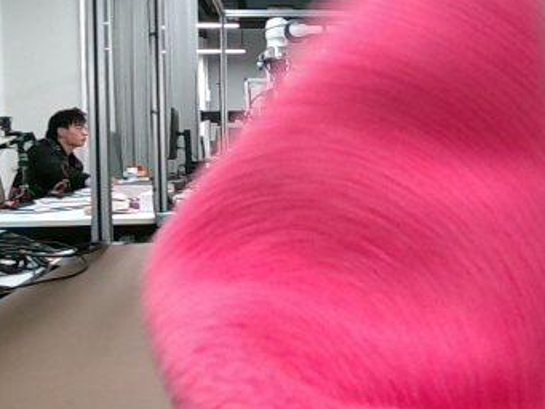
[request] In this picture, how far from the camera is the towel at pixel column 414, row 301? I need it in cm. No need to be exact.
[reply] 11cm
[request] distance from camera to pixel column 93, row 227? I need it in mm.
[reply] 1436mm
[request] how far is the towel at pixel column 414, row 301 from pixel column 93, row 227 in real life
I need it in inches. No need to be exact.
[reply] 55in
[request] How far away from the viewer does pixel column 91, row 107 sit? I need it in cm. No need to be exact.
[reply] 142cm
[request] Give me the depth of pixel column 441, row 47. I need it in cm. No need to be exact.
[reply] 12cm
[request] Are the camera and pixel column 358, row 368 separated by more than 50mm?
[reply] yes
